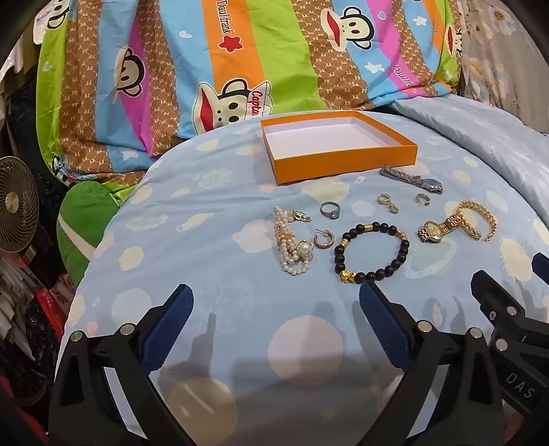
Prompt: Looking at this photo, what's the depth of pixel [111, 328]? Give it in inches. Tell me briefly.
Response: From the lens, pixel [111, 328] is about 5.2 inches away.

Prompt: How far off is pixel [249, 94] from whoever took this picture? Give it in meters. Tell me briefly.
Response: From the viewpoint of this photo, pixel [249, 94] is 0.471 meters away.

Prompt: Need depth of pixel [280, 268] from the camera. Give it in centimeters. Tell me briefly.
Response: The camera is separated from pixel [280, 268] by 16.5 centimeters.

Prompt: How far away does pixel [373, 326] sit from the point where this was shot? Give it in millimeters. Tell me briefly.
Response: Pixel [373, 326] appears at a camera distance of 90 millimeters.

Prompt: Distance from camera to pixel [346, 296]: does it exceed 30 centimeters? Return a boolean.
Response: False

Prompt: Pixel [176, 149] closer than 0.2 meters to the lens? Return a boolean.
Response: False

